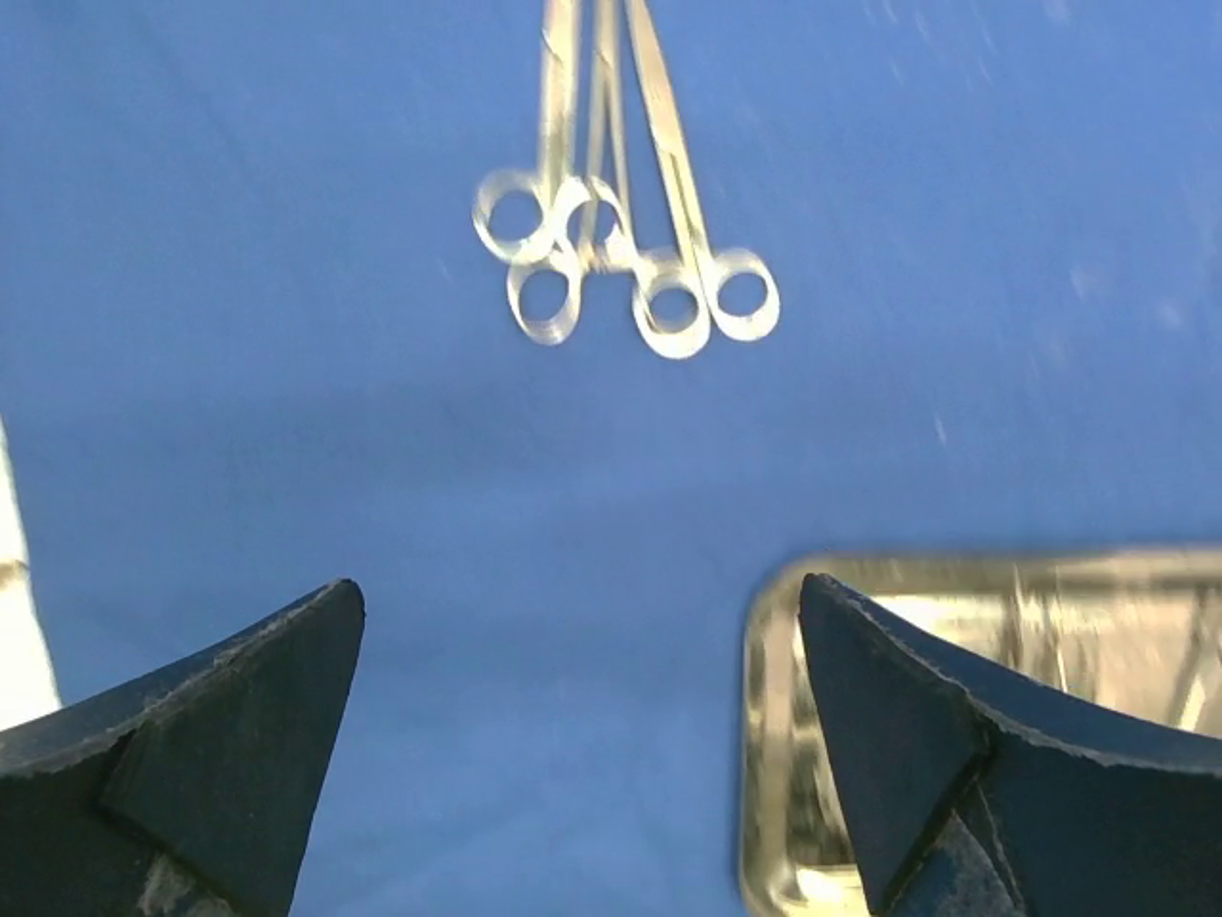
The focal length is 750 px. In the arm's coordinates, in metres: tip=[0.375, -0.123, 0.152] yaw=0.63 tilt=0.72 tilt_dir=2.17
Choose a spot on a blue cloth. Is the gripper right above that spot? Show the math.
Blue cloth: at (273, 386)
Spot straight below the gripper: (585, 487)
Error right in the image ~ -0.113 m
Error up in the image ~ 0.037 m
Image right, in the arm's axes = (cos(yaw), sin(yaw)) = (cos(0.63), sin(0.63)) = (0.808, 0.589)
Image up, in the arm's axes = (-sin(yaw), cos(yaw)) = (-0.589, 0.808)
Move = error right * image right + error up * image up = -0.113 * (0.808, 0.589) + 0.037 * (-0.589, 0.808) = (-0.113, -0.037) m
New position = tip + move = (0.375, -0.123) + (-0.113, -0.037) = (0.262, -0.160) m
Distance to move = sqrt((-0.113)**2 + (-0.037)**2) = 0.119 m
Lined up (within 0.02 m)? 0.119 >= 0.02, so no
